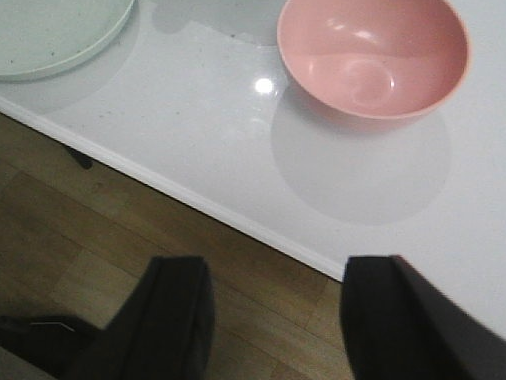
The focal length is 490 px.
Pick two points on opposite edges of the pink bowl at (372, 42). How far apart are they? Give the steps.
Real size: about 13.3 cm
Opposite edges: (282, 12), (464, 73)
Size in pixels = sqrt((464 - 282)^2 + (73 - 12)^2) = 192 px
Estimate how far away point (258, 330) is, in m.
1.05
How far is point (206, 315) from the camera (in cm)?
10.4
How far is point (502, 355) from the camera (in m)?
0.07
